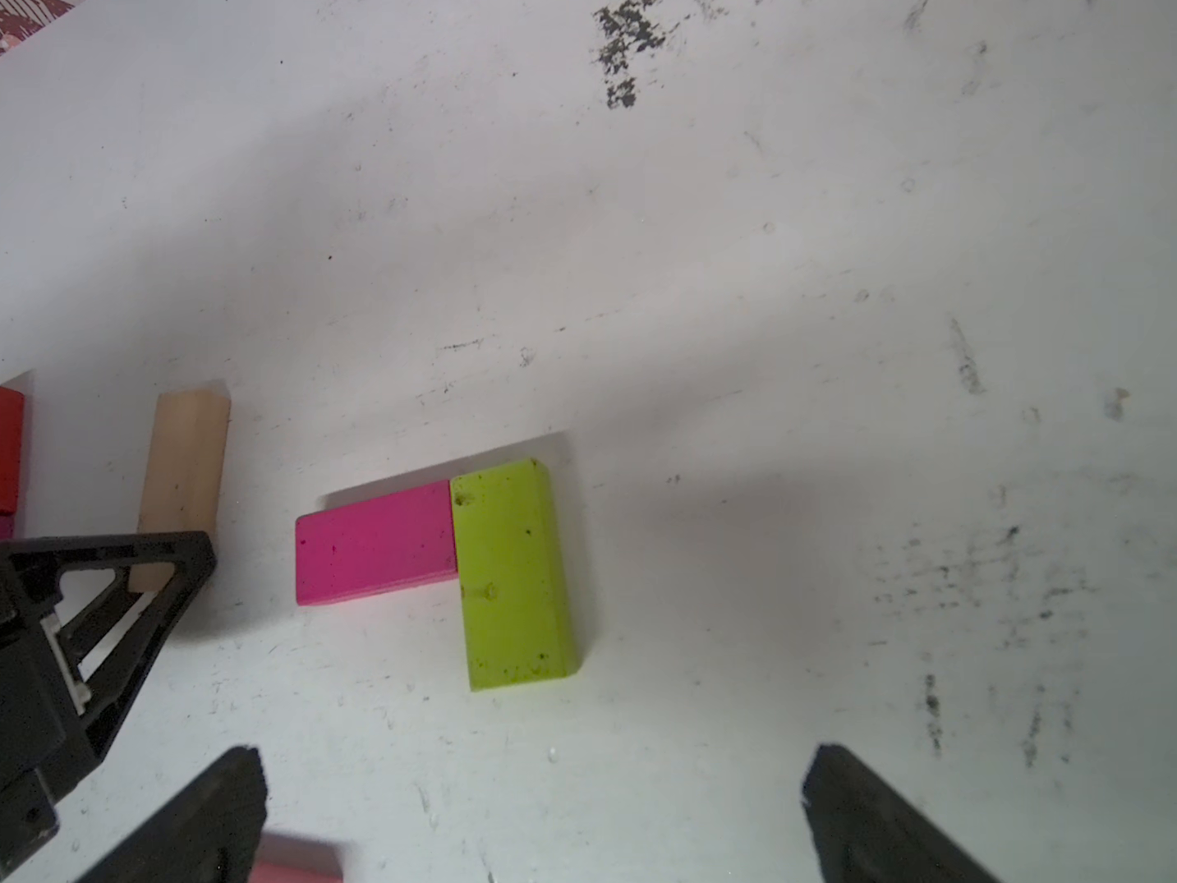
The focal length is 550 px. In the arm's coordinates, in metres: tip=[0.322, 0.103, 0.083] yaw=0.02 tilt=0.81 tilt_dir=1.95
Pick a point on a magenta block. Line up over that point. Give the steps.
Magenta block: pixel (378, 553)
Going straight down, the gripper lands at: (623, 719)
Error right in the picture: about -0.075 m
Error up in the picture: about 0.045 m
Picture right, in the arm's axes = (cos(yaw), sin(yaw)) = (cos(0.02), sin(0.02)) = (1.000, 0.020)
Picture up, in the arm's axes = (-sin(yaw), cos(yaw)) = (-0.020, 1.000)
Move = error right * picture right + error up * picture up = -0.075 * (1.000, 0.020) + 0.045 * (-0.020, 1.000) = (-0.076, 0.043) m
New position = tip + move = (0.322, 0.103) + (-0.076, 0.043) = (0.246, 0.146) m
Length of the move = sqrt((-0.076)^2 + 0.043^2) = 0.087 m
Lined up before moving (within 0.02 m)? 0.087 >= 0.02, so no
